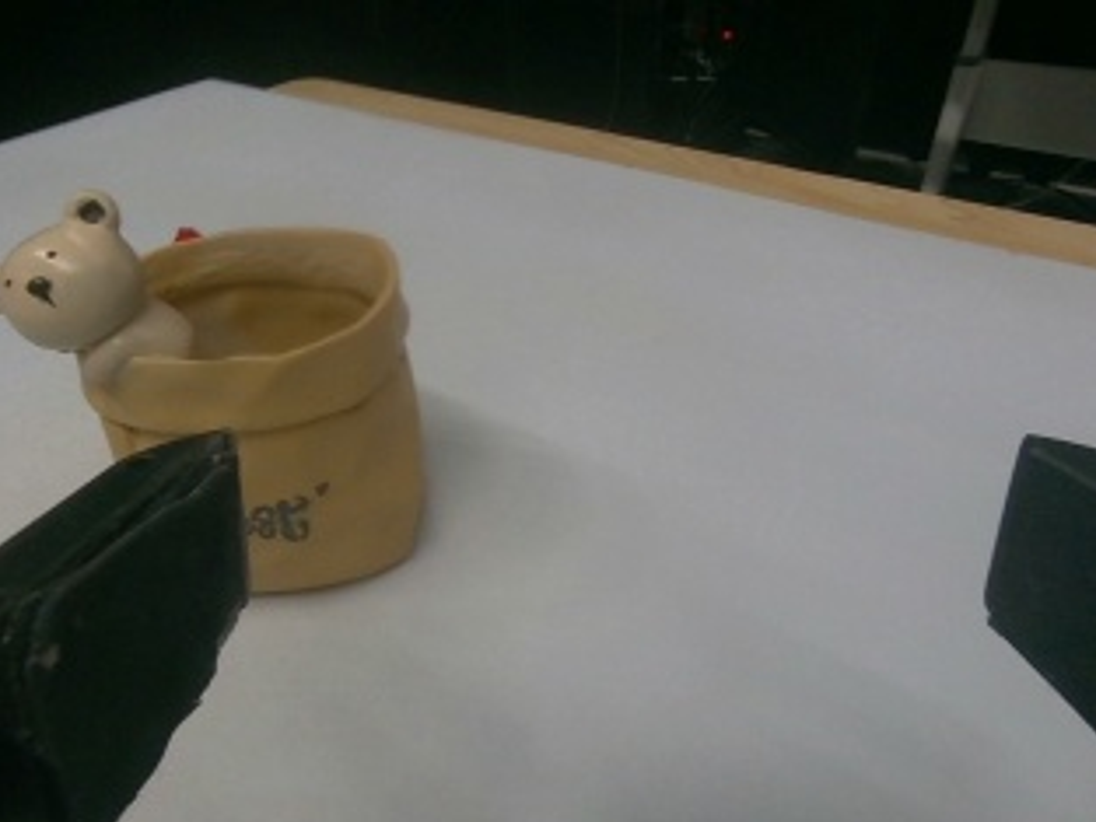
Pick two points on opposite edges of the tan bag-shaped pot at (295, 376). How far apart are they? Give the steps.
True span: about 9.7 cm
Edge pixels: (235, 232), (273, 590)
Apparent span = sqrt((273 - 235)^2 + (590 - 232)^2) = 360 px
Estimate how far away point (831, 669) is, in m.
0.182
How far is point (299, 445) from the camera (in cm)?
17.4
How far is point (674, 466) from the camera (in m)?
0.240
